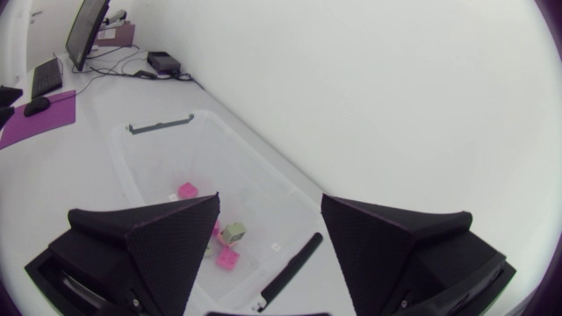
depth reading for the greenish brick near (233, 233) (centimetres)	30.8
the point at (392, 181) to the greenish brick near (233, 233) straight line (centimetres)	41.6
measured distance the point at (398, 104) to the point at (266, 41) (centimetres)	44.4
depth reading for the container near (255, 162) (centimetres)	29.7
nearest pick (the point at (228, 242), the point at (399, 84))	point at (228, 242)
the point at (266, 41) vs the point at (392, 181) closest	point at (392, 181)
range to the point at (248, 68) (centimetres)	66.2
